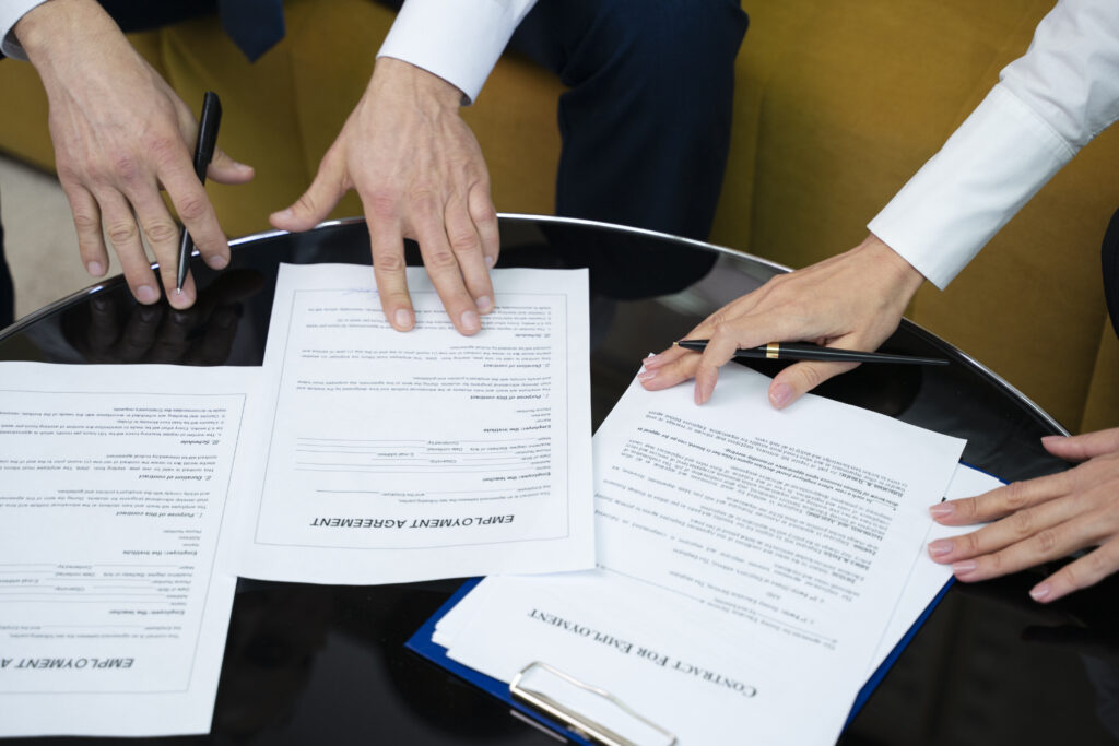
In this image, is the contract document at column 423, row 433 narrower than 0.1 metres?

no

